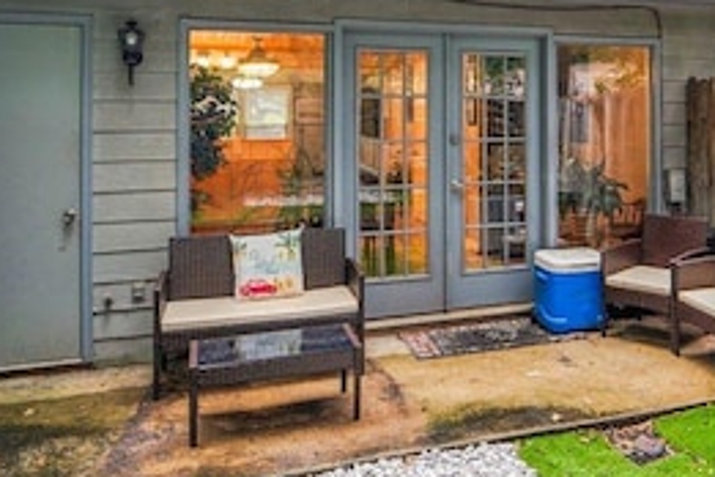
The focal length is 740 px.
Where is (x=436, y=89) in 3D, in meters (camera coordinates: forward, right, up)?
(6.20, 0.69, 1.27)

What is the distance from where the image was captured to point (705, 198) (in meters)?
6.38

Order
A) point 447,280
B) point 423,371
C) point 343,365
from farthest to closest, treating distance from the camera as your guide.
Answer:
point 447,280 → point 423,371 → point 343,365

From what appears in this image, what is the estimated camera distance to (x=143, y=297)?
6.11 m

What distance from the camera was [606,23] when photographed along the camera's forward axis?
6313 mm

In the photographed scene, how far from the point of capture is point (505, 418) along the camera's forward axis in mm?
4466

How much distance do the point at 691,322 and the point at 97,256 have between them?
14.1 feet

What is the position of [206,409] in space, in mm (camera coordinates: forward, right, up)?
(5077, -823, -1003)

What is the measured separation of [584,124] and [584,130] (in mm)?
52

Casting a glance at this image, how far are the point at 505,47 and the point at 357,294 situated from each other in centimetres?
261

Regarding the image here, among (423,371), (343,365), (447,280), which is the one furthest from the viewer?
(447,280)

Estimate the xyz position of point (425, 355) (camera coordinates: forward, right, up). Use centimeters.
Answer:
(567, 56, -84)

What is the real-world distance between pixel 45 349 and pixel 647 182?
16.4ft

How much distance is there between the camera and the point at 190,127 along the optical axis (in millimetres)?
6002

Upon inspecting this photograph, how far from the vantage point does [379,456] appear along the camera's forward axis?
416cm

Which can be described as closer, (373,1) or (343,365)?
(343,365)

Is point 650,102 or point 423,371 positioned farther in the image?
point 650,102

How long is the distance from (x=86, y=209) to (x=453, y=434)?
319cm

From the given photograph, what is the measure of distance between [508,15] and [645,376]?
323 centimetres

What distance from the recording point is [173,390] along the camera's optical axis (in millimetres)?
5487

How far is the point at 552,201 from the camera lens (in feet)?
21.2

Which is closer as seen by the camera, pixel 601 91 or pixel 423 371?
pixel 423 371

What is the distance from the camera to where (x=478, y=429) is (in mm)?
4360
